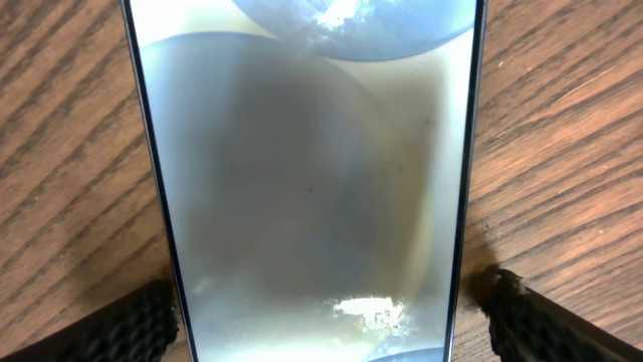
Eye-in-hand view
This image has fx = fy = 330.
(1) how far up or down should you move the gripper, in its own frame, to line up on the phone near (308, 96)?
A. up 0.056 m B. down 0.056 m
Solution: A. up 0.056 m
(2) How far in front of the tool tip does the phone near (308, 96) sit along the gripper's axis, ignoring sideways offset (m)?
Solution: 0.009 m.
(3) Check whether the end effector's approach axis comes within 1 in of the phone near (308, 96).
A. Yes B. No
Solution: B. No
